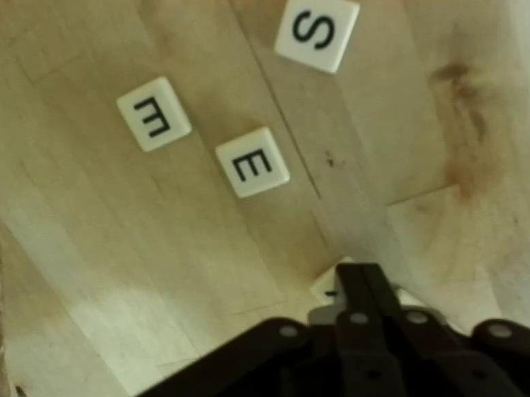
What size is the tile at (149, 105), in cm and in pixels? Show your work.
Real size ≈ 1.9 cm
Edge pixels: (140, 86), (168, 142)
Size in the image = √((168 - 140)² + (142 - 86)²) = 63 px
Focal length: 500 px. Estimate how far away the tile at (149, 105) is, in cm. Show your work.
Depth = focal length × real size / size in the image = 500 × 1.9 / 63 = 15.1 cm
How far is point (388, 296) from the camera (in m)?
0.143
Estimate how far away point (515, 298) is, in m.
0.167
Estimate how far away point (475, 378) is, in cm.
9.6
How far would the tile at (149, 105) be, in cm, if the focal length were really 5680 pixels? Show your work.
Depth = focal length × real size / size in the image = 5680 × 1.9 / 63 = 171.3 cm
